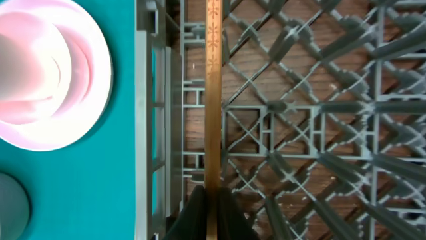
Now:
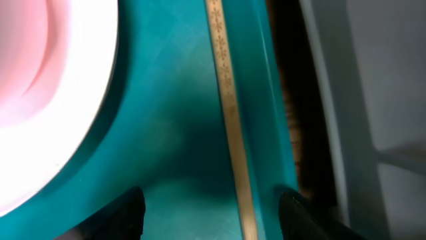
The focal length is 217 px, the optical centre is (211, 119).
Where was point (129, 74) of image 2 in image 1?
[112, 109]
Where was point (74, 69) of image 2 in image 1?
[91, 104]
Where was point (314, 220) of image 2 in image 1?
on the gripper
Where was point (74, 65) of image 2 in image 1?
[92, 102]
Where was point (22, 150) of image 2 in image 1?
[67, 128]
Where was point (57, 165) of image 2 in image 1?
[77, 137]
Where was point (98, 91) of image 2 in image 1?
[96, 116]
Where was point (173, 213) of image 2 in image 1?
[114, 169]
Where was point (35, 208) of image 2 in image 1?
[65, 150]
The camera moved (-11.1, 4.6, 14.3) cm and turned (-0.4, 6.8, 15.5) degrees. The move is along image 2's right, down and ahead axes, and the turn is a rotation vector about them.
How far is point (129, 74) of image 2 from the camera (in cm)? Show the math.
Match in image 1: (112, 109)
Lens distortion: small
Corrected for the turn = (112, 109) rotated by (0.4, -6.8, -15.5) degrees = (80, 139)
Parallax in y = 139 - 74 = 65 px
Pixels from centre = 139 - 119 = 20 px
Depth = (focal length × move down - pixels from centre × move ahead) / parallax = (217 × 4.6 - 20 × 14.3) / 65 = (998.2 - 286) / 65 = 712.2 / 65 = 11.0 cm
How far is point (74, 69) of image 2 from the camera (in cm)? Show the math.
Match in image 1: (91, 104)
Lens distortion: small
Corrected for the turn = (91, 104) rotated by (0.4, -6.8, -15.5) degrees = (55, 140)
Parallax in y = 140 - 69 = 71 px
Pixels from centre = 140 - 119 = 21 px
Depth = (focal length × move down - pixels from centre × move ahead) / parallax = (217 × 4.6 - 21 × 14.3) / 71 = (998.2 - 300.3) / 71 = 697.9 / 71 = 9.8 cm
